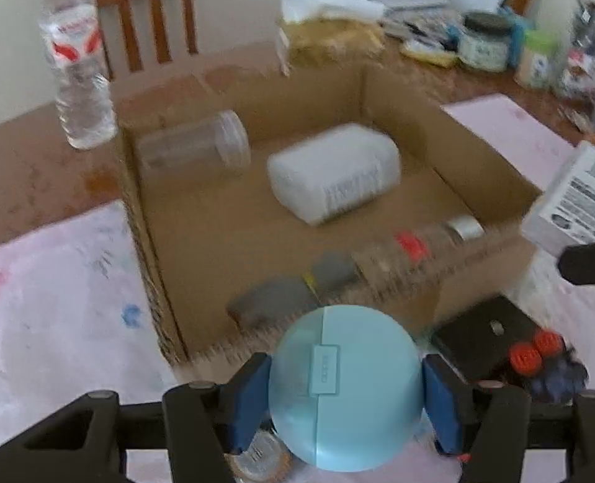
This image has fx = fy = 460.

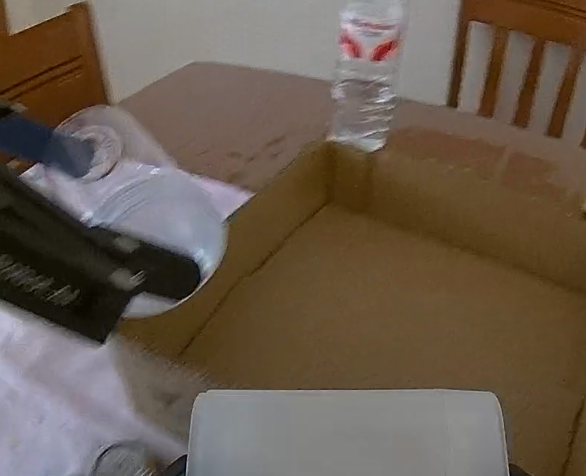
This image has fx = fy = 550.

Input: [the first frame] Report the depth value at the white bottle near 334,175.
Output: ~33.0 cm
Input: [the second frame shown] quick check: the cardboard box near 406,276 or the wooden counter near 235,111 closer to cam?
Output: The cardboard box
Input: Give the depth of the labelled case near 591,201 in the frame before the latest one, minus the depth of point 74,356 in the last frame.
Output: -17.4 cm
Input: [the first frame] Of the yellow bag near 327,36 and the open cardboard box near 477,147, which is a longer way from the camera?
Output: The yellow bag
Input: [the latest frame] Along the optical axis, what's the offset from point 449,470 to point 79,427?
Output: ~20.4 cm
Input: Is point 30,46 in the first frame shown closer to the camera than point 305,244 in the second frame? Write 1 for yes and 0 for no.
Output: 0
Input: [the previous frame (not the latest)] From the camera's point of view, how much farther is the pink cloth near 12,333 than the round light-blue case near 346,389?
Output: ~17.1 cm
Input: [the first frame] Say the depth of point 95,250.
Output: ~35.8 cm
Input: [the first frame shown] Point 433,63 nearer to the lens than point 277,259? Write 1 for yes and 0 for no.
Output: 0
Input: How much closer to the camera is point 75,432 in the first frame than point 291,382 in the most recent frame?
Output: 23.9 cm
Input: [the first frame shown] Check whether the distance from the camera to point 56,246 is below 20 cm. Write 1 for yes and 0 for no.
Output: 0
